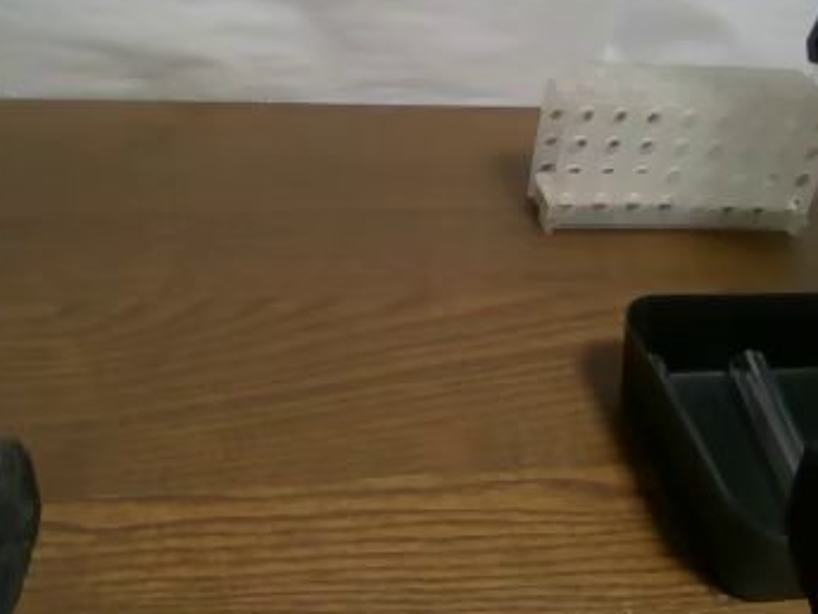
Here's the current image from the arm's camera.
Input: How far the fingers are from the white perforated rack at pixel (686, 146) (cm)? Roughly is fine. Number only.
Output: 43
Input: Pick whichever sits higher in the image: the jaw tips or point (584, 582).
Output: the jaw tips
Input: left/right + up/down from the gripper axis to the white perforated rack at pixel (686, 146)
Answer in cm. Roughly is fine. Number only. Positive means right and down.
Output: 16, 11
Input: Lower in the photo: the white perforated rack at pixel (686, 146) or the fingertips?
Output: the fingertips
